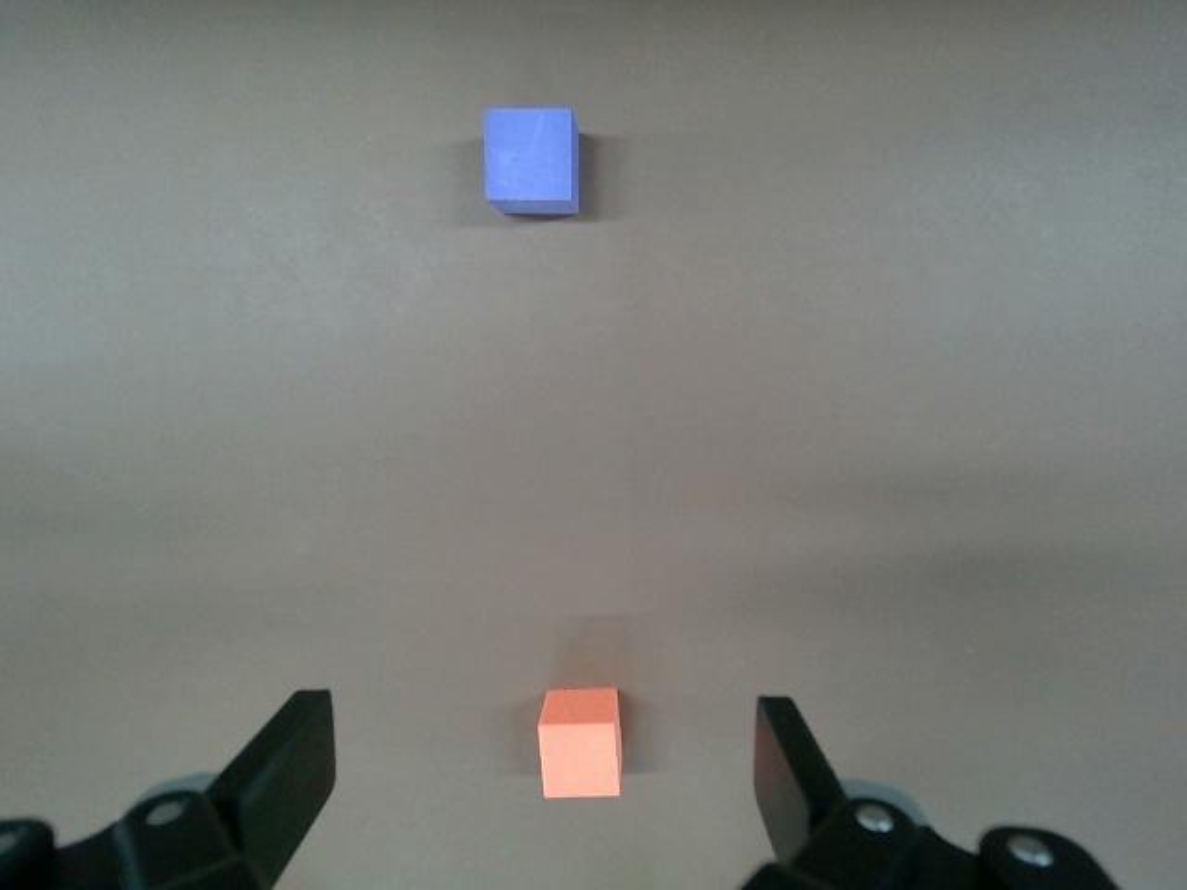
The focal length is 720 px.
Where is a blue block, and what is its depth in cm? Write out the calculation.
Location: (533, 171)
Edge pixels: (531, 108), (531, 214)
Size in pixels = 214 − 108 = 106 px
Actual size ≈ 6.9 cm
Distance = focal length × actual size ÷ size in pixels = 720 × 6.9 ÷ 106 = 46.9 cm
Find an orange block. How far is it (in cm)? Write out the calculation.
Location: (579, 727)
Edge pixels: (540, 742), (620, 742)
Size in pixels = 620 − 540 = 80 px
Actual size ≈ 6.3 cm
Distance = focal length × actual size ÷ size in pixels = 720 × 6.3 ÷ 80 = 56.7 cm
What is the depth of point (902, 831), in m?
0.101
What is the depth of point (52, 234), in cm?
56.8
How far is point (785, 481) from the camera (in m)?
0.574
